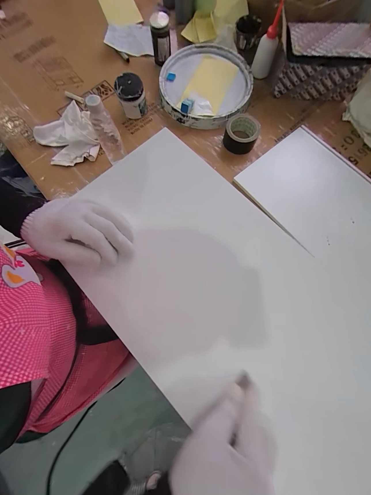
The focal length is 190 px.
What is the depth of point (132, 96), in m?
0.520
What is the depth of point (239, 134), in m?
0.520
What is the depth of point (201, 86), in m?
0.537
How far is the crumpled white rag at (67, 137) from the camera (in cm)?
56.2
